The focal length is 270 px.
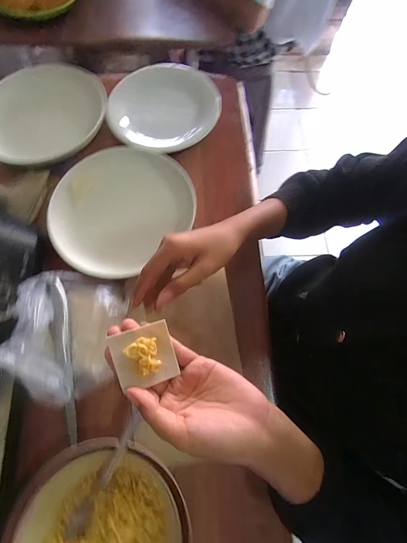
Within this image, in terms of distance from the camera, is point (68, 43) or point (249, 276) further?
point (68, 43)

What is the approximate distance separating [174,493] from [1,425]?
0.211 m

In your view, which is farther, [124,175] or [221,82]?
[221,82]

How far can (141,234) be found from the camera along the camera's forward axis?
17.30 inches

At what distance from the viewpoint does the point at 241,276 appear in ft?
1.610

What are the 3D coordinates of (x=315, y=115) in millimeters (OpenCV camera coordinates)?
(659, -920, 1618)

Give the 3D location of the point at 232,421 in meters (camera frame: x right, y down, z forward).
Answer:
(0.022, 0.111, 0.202)

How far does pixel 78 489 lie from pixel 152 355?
0.699ft

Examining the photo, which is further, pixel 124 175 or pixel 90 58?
pixel 90 58

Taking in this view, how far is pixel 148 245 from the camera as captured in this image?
43.8 centimetres

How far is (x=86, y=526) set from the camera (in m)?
0.290

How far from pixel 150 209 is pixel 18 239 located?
0.194 meters

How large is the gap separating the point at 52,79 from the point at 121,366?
55.2 cm

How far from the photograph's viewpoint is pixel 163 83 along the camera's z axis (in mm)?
518

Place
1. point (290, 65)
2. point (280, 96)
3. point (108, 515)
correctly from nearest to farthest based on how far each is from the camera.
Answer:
1. point (108, 515)
2. point (290, 65)
3. point (280, 96)

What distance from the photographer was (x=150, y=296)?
30.4cm

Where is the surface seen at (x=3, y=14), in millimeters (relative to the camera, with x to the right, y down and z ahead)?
(-428, -549, 586)

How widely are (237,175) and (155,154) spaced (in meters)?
0.141

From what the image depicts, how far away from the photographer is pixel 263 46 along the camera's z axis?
2.798 ft

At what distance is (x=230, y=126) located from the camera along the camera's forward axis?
1.642 ft

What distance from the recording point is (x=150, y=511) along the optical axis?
29.4cm

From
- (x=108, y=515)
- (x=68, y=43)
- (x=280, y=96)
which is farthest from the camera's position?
(x=280, y=96)

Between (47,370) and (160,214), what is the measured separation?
0.266 m
